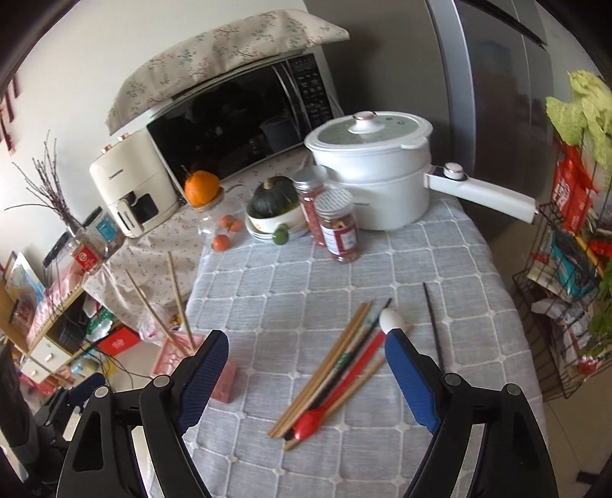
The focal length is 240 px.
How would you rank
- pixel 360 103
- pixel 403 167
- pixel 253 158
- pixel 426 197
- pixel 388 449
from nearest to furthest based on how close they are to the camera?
pixel 388 449, pixel 403 167, pixel 426 197, pixel 253 158, pixel 360 103

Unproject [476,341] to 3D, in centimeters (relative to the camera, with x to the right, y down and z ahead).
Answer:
(22.1, 9.4, 24.2)

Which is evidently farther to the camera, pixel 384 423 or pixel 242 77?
pixel 242 77

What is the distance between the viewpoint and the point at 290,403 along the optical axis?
0.890ft

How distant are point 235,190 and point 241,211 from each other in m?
0.066

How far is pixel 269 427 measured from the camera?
254 mm

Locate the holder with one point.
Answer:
(183, 352)

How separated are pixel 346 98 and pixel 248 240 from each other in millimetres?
603

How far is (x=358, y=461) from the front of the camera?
7.78 inches

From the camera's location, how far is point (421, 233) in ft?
1.277

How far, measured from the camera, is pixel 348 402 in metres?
0.253

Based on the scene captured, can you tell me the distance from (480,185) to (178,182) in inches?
24.87

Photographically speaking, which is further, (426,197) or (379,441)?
(426,197)

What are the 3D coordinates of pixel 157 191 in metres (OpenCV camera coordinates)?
(-0.419, -0.218, 0.536)

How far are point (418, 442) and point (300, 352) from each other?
0.202 m

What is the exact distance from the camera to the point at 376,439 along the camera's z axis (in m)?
0.211

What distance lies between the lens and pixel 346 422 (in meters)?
0.236

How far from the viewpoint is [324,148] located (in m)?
0.331

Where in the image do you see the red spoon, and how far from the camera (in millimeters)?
(308, 424), 234 millimeters
